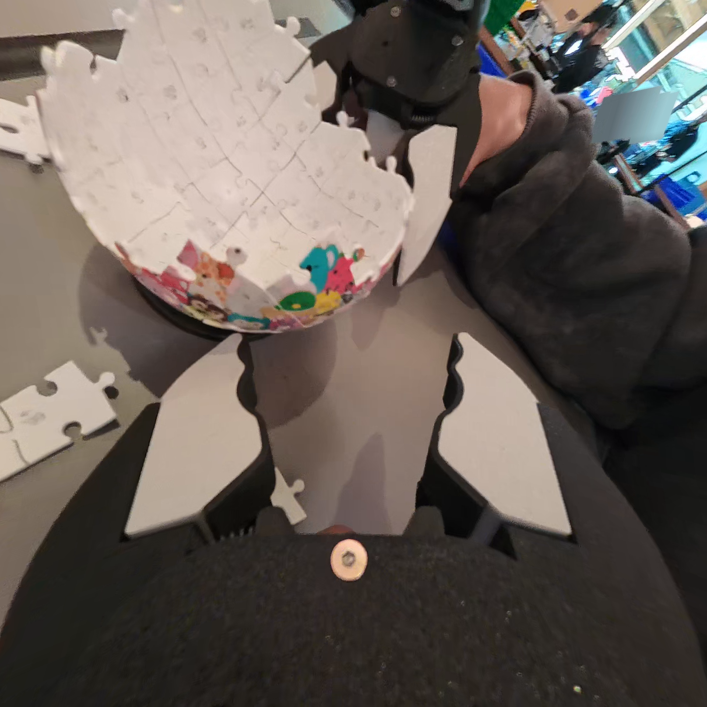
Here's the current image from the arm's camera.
further back: the spot at pixel [286, 133] or the grey tabletop @ [344, 382]: grey tabletop @ [344, 382]
depth to the puzzle ball @ [214, 183] (mm): 145
the spot at pixel [528, 404] or the spot at pixel [283, 237] in front: spot at pixel [528, 404]
the spot at pixel [643, 34] vs the spot at pixel [251, 170] nearer camera: spot at pixel [251, 170]
